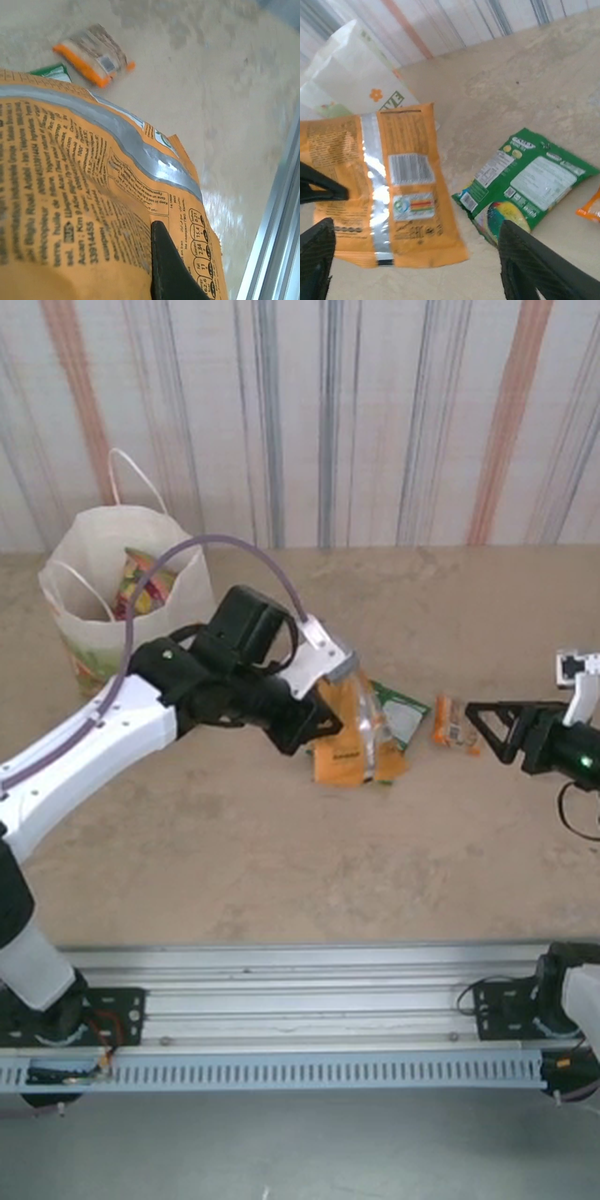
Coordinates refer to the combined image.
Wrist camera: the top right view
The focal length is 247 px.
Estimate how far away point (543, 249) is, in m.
0.069
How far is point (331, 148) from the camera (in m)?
0.233
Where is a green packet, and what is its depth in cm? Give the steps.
Pixel: (526, 184)
Opposite edges: (474, 223), (562, 148)
Size in pixels = sqrt((562 - 474)**2 + (223 - 148)**2) = 116 px
Physical size ~ 16.2 cm
Depth = focal length * physical size / size in pixels = 247 * 16.2 / 116 = 34.5 cm
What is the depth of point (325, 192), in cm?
24.0
